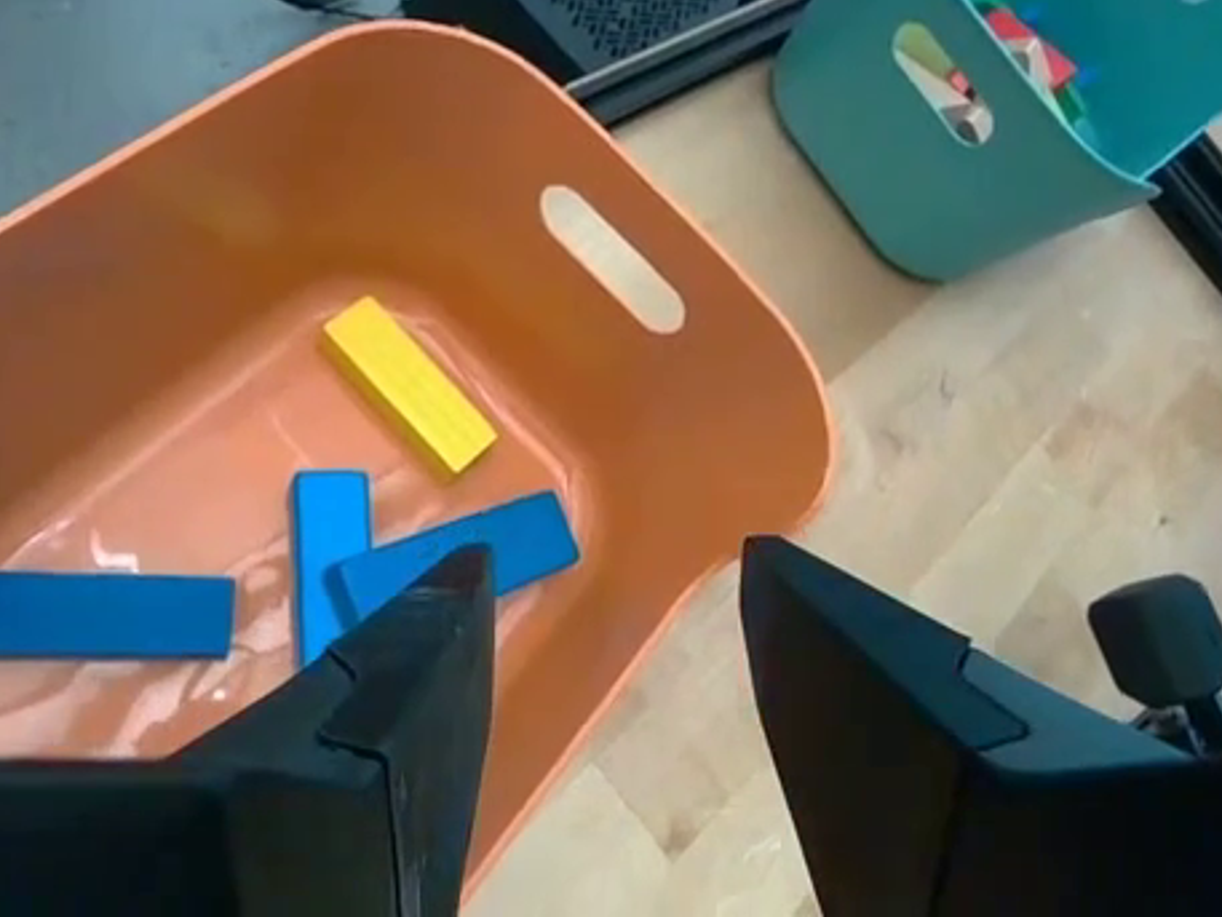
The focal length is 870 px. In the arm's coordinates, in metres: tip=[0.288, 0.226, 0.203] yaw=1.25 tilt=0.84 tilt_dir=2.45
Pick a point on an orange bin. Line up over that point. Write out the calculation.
Orange bin: pixel (62, 407)
Going straight down, the gripper lands at: (334, 734)
Error right in the picture ≈ -0.093 m
Error up in the picture ≈ 0.084 m
Picture right, in the arm's axes = (cos(yaw), sin(yaw)) = (cos(1.25), sin(1.25)) = (0.315, 0.949)
Picture up, in the arm's axes = (-sin(yaw), cos(yaw)) = (-0.949, 0.315)
Move = error right · picture right + error up · picture up = -0.093 · (0.315, 0.949) + 0.084 · (-0.949, 0.315) = (-0.109, -0.062) m
New position = tip + move = (0.288, 0.226) + (-0.109, -0.062) = (0.179, 0.164) m
Distance to move = √((-0.109)² + (-0.062)²) = 0.125 m
Lined up to begin with (within 0.02 m)? 0.125 ≥ 0.02, so no
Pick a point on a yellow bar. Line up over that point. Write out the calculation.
Yellow bar: pixel (383, 364)
Going straight down, the gripper lands at: (334, 734)
Error right in the picture ≈ 0.003 m
Error up in the picture ≈ 0.126 m
Picture right, in the arm's axes = (cos(yaw), sin(yaw)) = (cos(1.25), sin(1.25)) = (0.315, 0.949)
Picture up, in the arm's axes = (-sin(yaw), cos(yaw)) = (-0.949, 0.315)
Move = error right · picture right + error up · picture up = 0.003 · (0.315, 0.949) + 0.126 · (-0.949, 0.315) = (-0.119, 0.043) m
New position = tip + move = (0.288, 0.226) + (-0.119, 0.043) = (0.169, 0.269) m
Distance to move = √((-0.119)² + 0.043²) = 0.127 m
Lined up to begin with (within 0.02 m)? 0.127 ≥ 0.02, so no
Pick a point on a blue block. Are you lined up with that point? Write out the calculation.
Blue block: pixel (46, 613)
Going straight down, the gripper lands at: (334, 734)
Error right in the picture ≈ -0.089 m
Error up in the picture ≈ 0.029 m
Picture right, in the arm's axes = (cos(yaw), sin(yaw)) = (cos(1.25), sin(1.25)) = (0.315, 0.949)
Picture up, in the arm's axes = (-sin(yaw), cos(yaw)) = (-0.949, 0.315)
Move = error right · picture right + error up · picture up = -0.089 · (0.315, 0.949) + 0.029 · (-0.949, 0.315) = (-0.056, -0.075) m
New position = tip + move = (0.288, 0.226) + (-0.056, -0.075) = (0.232, 0.151) m
Distance to move = √((-0.056)² + (-0.075)²) = 0.094 m
Lined up (within 0.02 m)? 0.094 ≥ 0.02, so no
